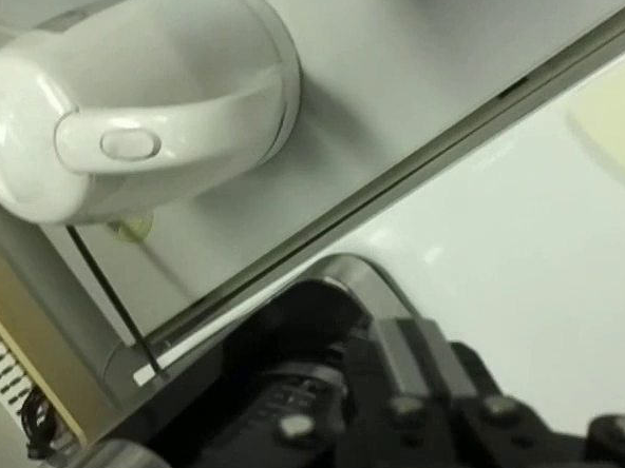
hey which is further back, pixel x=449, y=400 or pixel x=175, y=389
Pixel x=175, y=389

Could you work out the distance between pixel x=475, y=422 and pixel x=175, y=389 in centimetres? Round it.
31 centimeters

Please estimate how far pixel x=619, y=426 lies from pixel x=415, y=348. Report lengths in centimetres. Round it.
4 centimeters

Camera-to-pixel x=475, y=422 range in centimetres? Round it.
13 centimeters

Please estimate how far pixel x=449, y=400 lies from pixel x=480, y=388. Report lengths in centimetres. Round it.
1 centimeter

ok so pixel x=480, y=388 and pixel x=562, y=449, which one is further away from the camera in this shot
Pixel x=480, y=388

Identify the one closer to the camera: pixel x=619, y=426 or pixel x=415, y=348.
Pixel x=619, y=426

